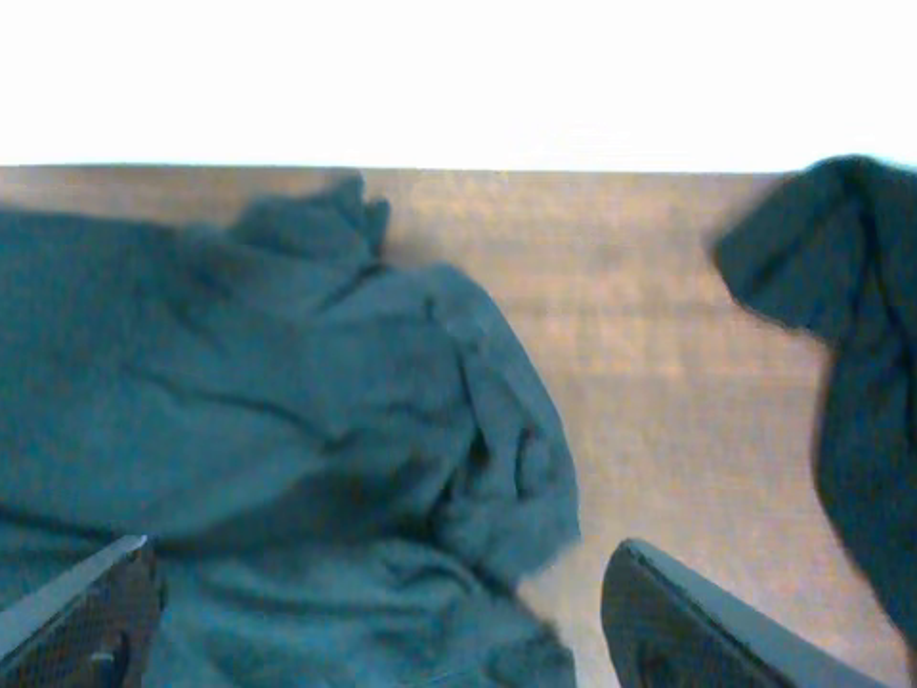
1. so is the black garment at (830, 260) left of the tool tip or what
Return JSON.
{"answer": false}
2. If I'm looking through this camera, how far away is the black garment at (830, 260) in centimetres? Roughly is fine. Return JSON.
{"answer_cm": 36}
